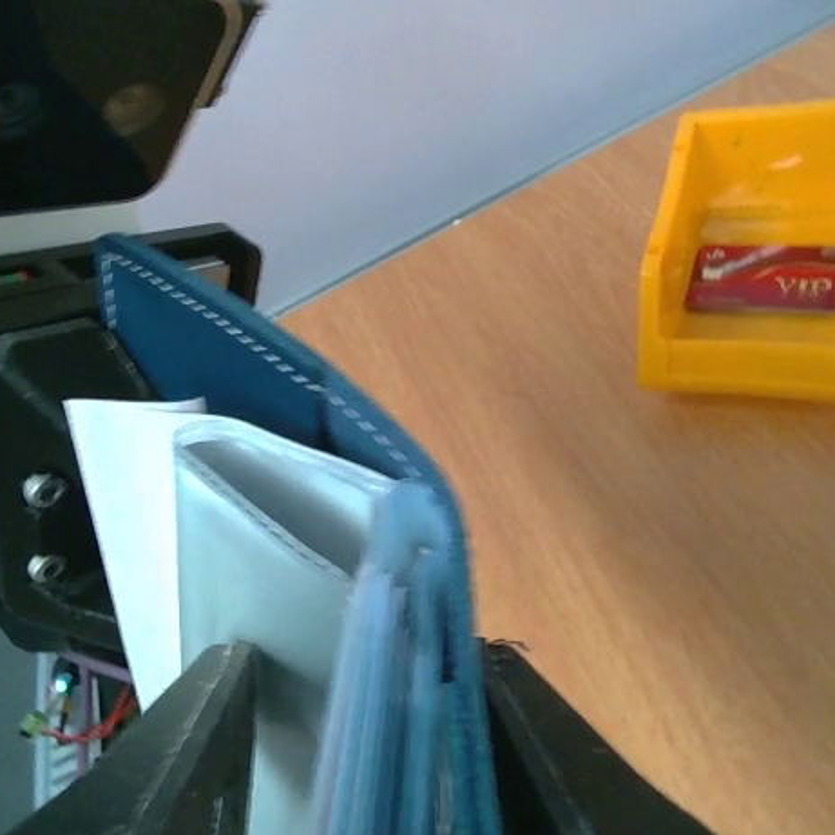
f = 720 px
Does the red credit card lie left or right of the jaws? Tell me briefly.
Right, no doubt.
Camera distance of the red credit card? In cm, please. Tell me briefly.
Roughly 43.7 cm.
